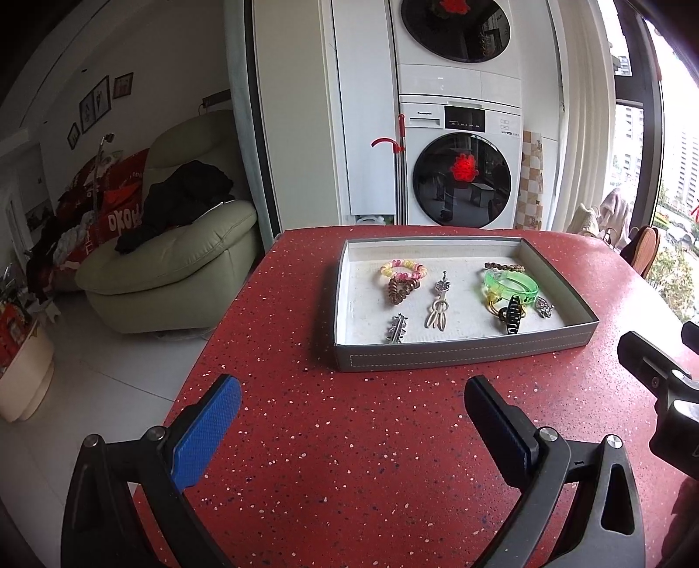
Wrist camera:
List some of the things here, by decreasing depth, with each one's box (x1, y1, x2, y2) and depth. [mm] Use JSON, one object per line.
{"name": "white washing machine", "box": [400, 95, 522, 229], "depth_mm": 1049}
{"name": "black jacket", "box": [115, 160, 233, 254], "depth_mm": 994}
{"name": "green leather armchair", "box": [76, 110, 262, 333], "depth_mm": 845}
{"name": "yellow pink bead bracelet", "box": [380, 260, 427, 281], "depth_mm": 352}
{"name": "brown spiral hair tie", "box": [387, 277, 420, 305], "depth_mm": 314}
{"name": "green bracelet", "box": [484, 270, 539, 304], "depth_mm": 311}
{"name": "silver keychain", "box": [425, 271, 450, 332], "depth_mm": 284}
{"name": "gray shallow box", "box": [334, 236, 599, 371], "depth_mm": 279}
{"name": "silver keychain", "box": [534, 296, 554, 319], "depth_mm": 270}
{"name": "silver keychain", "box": [386, 313, 408, 344], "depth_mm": 266}

